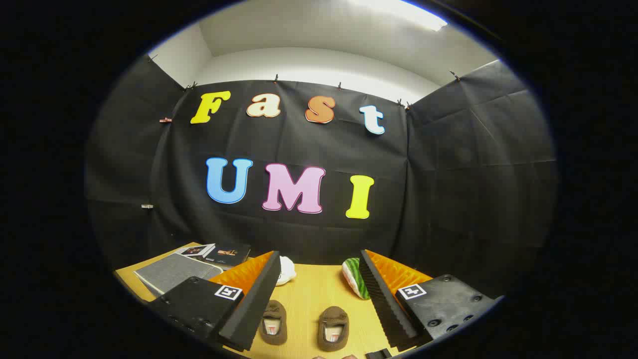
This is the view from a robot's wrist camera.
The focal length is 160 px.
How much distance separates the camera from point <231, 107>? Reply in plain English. I'd estimate 89.6 cm.
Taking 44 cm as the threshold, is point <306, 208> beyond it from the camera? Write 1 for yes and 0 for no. 1
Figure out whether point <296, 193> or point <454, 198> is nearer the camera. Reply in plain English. Point <454, 198>.
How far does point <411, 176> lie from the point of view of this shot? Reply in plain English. Maybe 101.1 cm.
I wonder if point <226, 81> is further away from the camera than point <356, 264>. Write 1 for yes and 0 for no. 1
